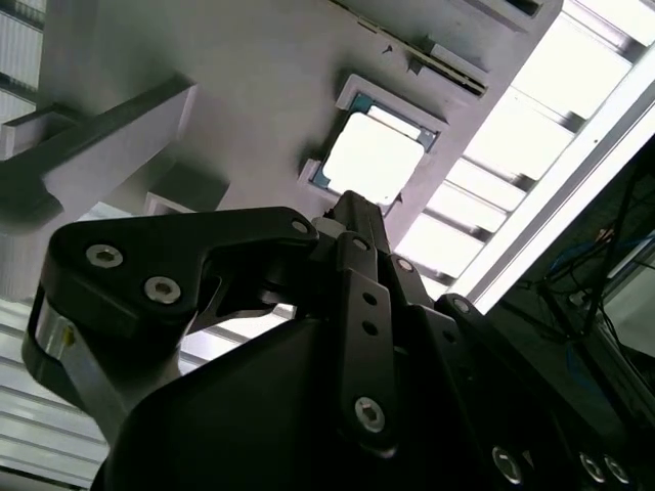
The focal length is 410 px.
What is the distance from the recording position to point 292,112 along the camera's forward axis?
0.21 m

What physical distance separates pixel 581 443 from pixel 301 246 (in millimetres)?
79

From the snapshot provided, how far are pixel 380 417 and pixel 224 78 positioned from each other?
0.19m

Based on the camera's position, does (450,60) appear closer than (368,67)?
Yes

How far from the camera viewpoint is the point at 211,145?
225mm

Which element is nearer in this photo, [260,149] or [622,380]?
[260,149]

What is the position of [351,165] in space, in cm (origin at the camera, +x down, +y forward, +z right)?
(-4.0, 21.2, 1.3)

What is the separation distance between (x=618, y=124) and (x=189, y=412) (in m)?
0.25

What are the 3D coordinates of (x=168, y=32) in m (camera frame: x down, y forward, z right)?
(-0.102, 0.196, -0.077)

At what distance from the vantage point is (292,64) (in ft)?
0.66

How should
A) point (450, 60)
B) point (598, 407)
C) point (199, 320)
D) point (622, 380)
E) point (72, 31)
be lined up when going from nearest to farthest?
point (199, 320), point (450, 60), point (72, 31), point (622, 380), point (598, 407)

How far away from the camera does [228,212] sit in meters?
0.11

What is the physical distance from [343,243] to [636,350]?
154.2 cm

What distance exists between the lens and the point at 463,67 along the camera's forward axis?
0.582 feet

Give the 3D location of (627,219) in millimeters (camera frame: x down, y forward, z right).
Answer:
(-64, 1126, 847)

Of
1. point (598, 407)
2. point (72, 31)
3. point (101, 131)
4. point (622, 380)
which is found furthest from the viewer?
point (598, 407)

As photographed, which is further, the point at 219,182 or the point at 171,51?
the point at 219,182

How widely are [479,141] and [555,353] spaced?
1488 mm

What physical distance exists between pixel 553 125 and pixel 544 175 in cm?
2.9

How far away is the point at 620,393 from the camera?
84.9 centimetres

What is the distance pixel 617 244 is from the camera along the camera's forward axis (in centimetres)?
101.7

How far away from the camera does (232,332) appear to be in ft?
1.01

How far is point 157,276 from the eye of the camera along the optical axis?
78 millimetres
